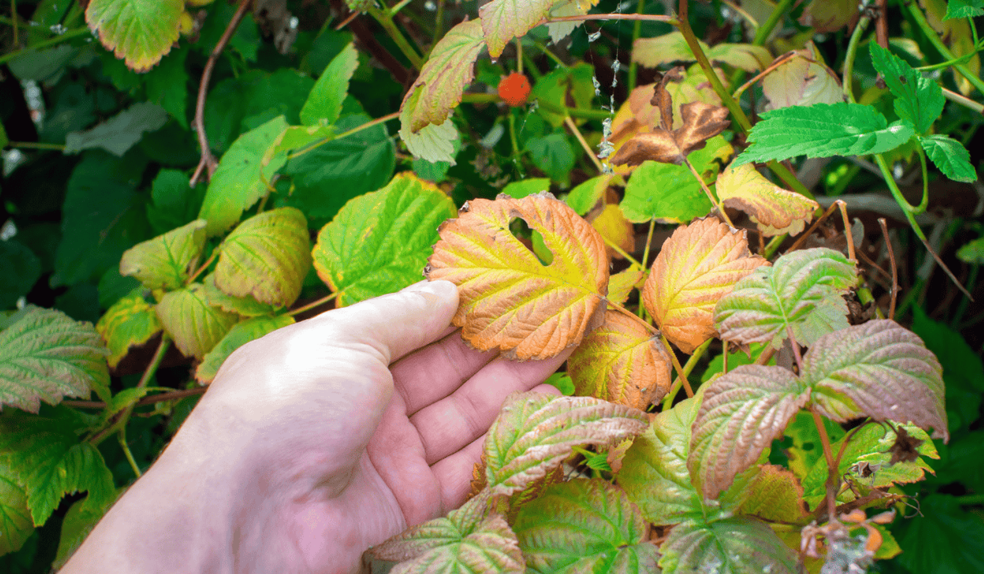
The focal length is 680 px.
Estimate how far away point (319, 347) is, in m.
0.39
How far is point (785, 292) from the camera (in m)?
0.31
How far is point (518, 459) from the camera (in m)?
0.31
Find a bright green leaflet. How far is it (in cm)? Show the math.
Position in the image: (823, 132)
Edges: (748, 138), (911, 126)
Span in pixels = sqrt((911 - 748)^2 + (138 - 126)^2) = 163 px
Real span: about 8.0 cm
Depth = focal length * real span / span in pixels = 680 * 8.0 / 163 = 33.4 cm
